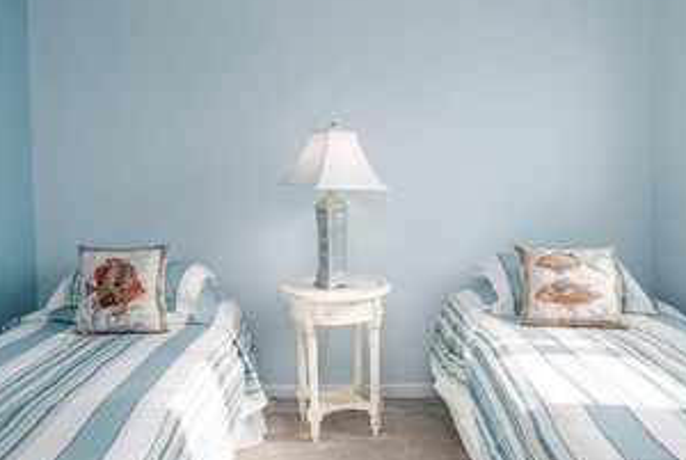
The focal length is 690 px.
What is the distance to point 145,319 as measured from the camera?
2.85m

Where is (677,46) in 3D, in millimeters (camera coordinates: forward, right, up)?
(3251, 1553, 859)

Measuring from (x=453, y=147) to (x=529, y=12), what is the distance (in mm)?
769

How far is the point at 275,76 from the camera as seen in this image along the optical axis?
346 cm

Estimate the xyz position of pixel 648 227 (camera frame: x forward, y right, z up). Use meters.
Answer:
(3.60, 1.55, 0.02)

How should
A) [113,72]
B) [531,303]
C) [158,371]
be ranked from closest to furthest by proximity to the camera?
[158,371], [531,303], [113,72]

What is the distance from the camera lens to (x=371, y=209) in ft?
11.6

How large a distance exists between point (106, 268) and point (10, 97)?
1051 millimetres

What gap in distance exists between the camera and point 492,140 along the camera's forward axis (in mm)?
3513

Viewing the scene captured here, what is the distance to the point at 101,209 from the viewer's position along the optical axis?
3505mm

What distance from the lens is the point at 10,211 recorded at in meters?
3.25

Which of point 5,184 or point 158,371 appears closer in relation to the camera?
point 158,371

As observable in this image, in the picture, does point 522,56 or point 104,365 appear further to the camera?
point 522,56

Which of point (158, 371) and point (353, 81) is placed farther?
point (353, 81)

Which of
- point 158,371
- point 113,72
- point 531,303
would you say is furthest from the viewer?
point 113,72

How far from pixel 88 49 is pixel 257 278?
1.45 meters

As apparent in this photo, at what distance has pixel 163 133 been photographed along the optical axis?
347 centimetres

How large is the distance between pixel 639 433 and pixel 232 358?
1.60 m

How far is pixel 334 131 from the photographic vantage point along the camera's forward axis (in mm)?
3129

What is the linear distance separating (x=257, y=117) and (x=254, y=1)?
586 millimetres

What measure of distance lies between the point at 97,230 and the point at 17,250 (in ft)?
1.28

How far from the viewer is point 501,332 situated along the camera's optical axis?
9.00ft

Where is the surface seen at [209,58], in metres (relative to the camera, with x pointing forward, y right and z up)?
(3.44, -0.68, 0.88)
